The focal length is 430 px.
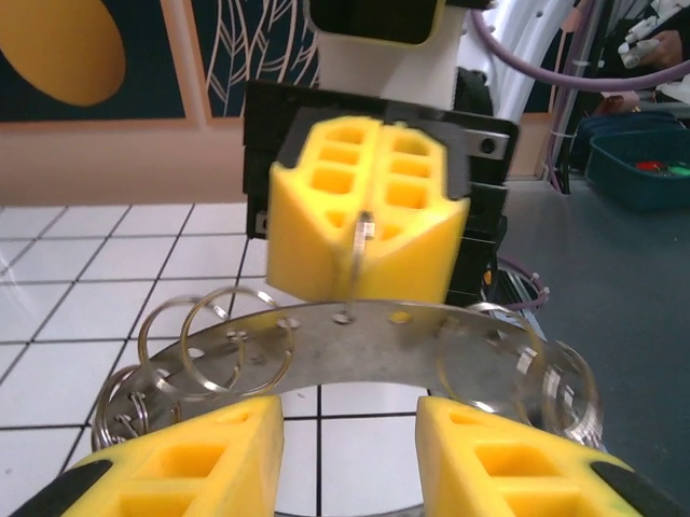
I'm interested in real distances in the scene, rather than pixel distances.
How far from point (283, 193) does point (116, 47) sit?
0.673 metres

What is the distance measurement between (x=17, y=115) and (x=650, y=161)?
106.3cm

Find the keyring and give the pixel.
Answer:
(358,259)

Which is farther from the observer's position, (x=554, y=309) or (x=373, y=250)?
(x=554, y=309)

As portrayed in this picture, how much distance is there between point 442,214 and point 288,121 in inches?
3.09

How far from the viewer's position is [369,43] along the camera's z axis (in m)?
0.146

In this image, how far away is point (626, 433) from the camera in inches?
13.84

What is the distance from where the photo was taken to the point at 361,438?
35.0 cm

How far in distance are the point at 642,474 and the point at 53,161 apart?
2.877 ft

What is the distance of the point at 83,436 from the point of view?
1.153 ft

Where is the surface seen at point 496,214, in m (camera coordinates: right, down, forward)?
(0.058, -0.017, 0.160)

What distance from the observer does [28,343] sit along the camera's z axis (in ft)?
1.434

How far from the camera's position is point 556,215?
64.1 centimetres

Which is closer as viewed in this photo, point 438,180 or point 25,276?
point 438,180

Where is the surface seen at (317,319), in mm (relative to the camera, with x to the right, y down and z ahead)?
(-6, 13, 95)

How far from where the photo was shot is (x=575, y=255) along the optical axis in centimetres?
55.7

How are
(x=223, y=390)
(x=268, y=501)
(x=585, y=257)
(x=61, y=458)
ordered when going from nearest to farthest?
(x=268, y=501), (x=223, y=390), (x=61, y=458), (x=585, y=257)

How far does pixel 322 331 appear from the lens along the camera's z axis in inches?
3.80
